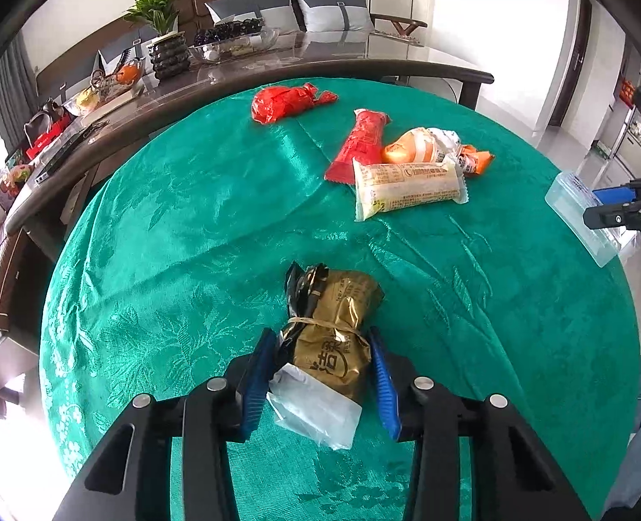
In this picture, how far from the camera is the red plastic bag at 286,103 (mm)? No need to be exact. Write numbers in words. Two hundred sixty millimetres.
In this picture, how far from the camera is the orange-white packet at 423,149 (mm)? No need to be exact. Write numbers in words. One hundred eighty-seven millimetres.
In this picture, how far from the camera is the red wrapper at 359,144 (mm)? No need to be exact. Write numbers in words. Two hundred millimetres.
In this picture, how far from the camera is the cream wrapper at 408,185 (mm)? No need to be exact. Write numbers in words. One hundred seventy millimetres.
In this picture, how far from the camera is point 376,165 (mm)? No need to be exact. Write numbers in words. One hundred seventy-one millimetres.
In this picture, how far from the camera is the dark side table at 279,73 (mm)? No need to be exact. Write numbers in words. Three hundred fifty-two millimetres.
